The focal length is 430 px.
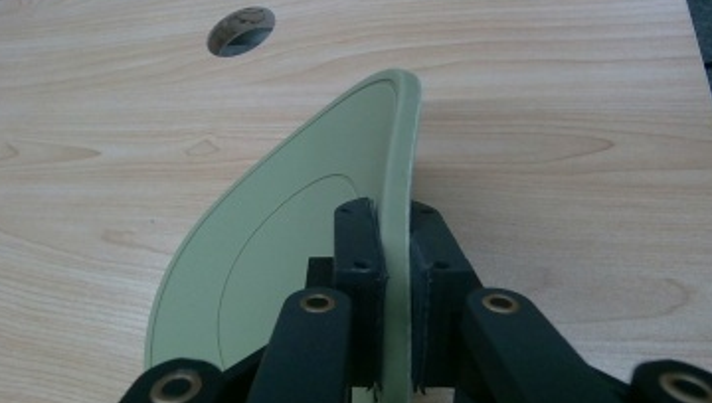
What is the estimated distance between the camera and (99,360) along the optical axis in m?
0.184

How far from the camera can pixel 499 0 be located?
0.789 ft

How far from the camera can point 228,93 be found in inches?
10.06

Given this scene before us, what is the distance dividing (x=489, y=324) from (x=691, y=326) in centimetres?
11.8

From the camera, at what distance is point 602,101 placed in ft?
0.629

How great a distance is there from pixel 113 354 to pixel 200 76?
0.171 metres

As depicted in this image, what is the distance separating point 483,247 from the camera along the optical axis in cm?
16.9

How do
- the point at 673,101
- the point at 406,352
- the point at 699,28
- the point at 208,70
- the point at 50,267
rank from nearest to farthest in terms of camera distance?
the point at 406,352, the point at 673,101, the point at 50,267, the point at 208,70, the point at 699,28

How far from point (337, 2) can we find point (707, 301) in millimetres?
244

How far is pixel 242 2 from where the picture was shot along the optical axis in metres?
0.303

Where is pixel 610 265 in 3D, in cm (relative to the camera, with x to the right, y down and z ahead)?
(9.1, 2.3, 15.6)

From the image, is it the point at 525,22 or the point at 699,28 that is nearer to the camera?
the point at 525,22

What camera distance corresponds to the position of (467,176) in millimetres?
188

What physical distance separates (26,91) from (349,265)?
35.2 cm

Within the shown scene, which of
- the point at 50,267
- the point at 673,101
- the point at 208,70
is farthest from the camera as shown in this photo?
the point at 208,70

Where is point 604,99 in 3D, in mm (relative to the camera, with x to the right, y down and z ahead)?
(109, -45, 192)

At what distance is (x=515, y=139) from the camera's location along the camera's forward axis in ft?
0.631

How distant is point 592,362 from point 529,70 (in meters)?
0.136

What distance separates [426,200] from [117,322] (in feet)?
0.492

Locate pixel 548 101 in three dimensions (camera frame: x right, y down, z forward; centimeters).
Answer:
(8.8, -4.6, 19.9)

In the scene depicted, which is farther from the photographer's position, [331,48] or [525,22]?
[331,48]

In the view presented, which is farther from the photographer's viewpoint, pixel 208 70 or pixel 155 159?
pixel 208 70

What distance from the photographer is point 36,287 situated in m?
0.214
